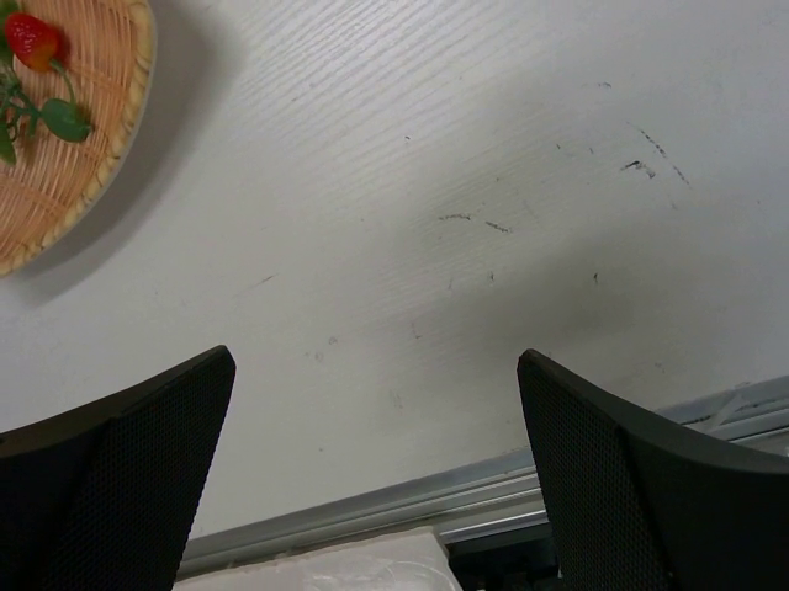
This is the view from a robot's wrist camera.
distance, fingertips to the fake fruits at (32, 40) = 24 cm.
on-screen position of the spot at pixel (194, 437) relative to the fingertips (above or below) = Below.
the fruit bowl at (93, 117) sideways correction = 15 cm to the left.
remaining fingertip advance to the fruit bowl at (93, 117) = 15 cm.
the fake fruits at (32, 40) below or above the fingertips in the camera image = Above.
